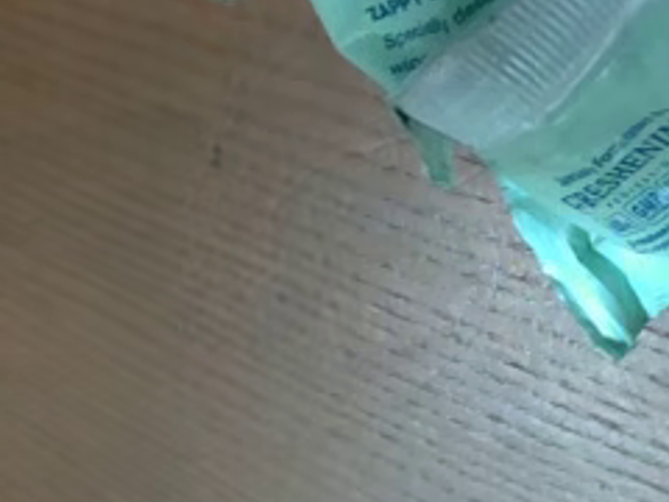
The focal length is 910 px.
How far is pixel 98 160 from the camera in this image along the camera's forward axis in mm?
174

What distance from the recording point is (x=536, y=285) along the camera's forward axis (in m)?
0.136

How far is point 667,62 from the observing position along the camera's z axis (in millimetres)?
79

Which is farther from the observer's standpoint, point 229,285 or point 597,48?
point 229,285

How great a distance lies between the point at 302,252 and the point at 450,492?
0.166 feet

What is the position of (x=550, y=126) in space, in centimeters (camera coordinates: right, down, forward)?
(2.0, -1.2, 8.5)

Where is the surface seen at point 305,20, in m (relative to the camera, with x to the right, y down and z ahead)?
(-0.004, -0.035, 0.140)

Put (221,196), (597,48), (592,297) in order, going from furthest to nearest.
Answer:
(221,196)
(592,297)
(597,48)

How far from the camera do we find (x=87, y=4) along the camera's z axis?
0.527ft

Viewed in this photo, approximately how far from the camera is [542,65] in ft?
0.268

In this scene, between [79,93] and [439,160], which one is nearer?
[439,160]

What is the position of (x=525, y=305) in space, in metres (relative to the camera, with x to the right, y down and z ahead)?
(0.029, 0.008, 0.138)

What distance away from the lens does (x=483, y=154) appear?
93mm

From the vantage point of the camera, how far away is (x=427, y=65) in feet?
0.291

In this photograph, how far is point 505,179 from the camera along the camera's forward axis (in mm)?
98

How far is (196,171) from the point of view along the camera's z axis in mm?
162

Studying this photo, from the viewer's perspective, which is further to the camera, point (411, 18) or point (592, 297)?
point (592, 297)

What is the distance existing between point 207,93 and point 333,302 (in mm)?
41

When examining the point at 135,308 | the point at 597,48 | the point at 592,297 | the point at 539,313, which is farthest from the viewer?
the point at 135,308

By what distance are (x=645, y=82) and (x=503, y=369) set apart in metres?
0.072

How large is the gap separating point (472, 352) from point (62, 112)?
0.295 ft

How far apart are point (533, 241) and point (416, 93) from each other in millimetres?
38

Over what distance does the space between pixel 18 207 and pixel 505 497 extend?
11.6 cm
